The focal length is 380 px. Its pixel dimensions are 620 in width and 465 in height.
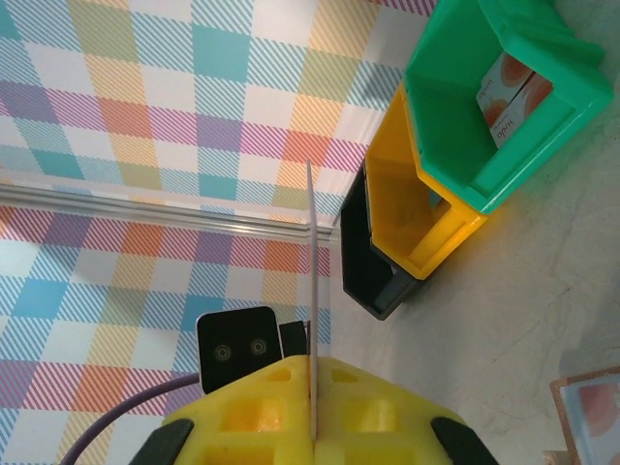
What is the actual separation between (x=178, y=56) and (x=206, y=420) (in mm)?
662

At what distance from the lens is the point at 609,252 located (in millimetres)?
235

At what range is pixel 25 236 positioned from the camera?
0.889 metres

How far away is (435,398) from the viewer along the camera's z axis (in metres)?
0.407

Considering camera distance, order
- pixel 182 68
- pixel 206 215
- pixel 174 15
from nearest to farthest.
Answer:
pixel 174 15
pixel 182 68
pixel 206 215

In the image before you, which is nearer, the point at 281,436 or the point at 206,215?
the point at 281,436

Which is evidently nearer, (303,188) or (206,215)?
(303,188)

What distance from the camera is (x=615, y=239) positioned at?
232 mm

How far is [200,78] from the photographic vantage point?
64.7 centimetres

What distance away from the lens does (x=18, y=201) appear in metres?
0.927

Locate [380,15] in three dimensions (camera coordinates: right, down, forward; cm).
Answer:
(10.7, -31.2, 54.1)

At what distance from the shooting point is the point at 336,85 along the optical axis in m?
0.645

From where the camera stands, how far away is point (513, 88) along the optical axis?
32.8 cm

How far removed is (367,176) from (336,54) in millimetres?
245

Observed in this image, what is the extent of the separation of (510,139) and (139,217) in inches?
35.15

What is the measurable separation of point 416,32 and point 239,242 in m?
0.640

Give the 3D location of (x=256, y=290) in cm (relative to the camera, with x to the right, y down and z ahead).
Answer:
(-12.1, 13.9, 94.0)

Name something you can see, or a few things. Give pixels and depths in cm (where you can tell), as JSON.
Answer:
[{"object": "green bin", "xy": [528, 155], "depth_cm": 26.7}, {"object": "card", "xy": [312, 291]}]
